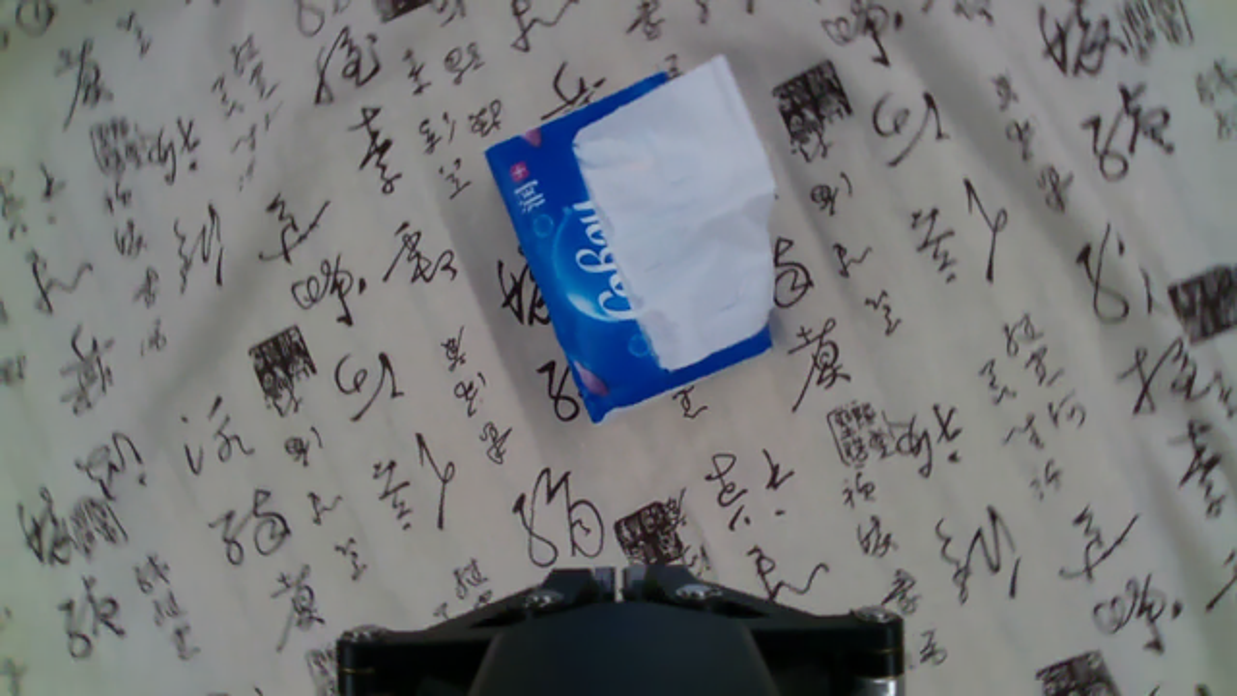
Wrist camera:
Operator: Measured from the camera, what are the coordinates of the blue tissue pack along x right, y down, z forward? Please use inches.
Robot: (-0.1, 0.3, 15.7)
